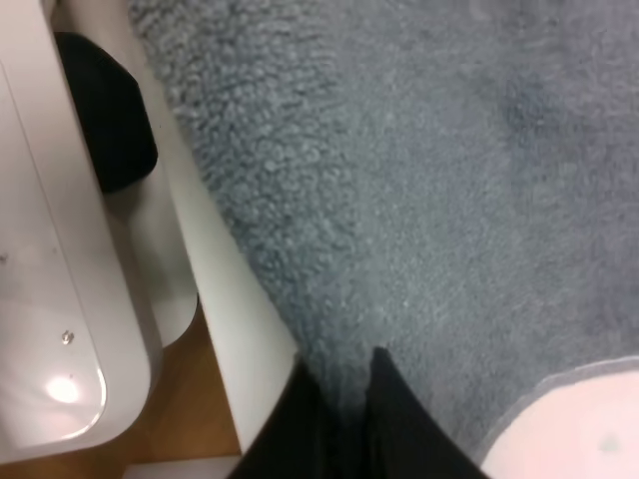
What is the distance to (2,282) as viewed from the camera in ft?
0.772
